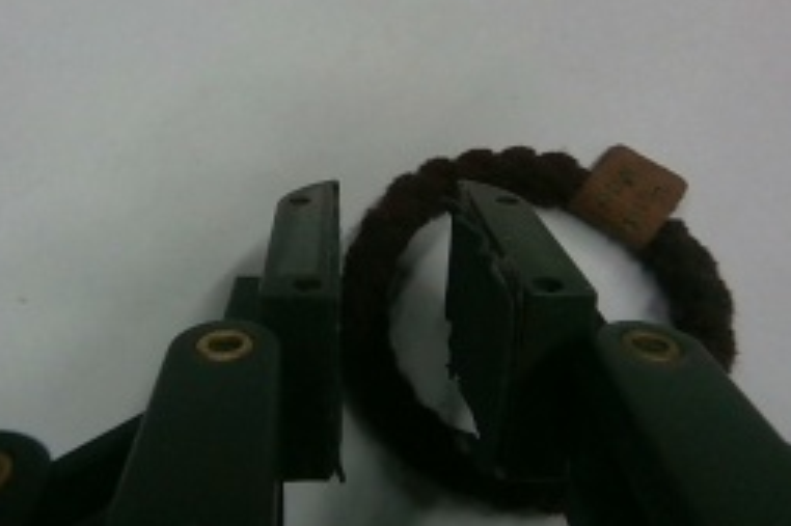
the small tan tag z-depth (metres) = 0.11
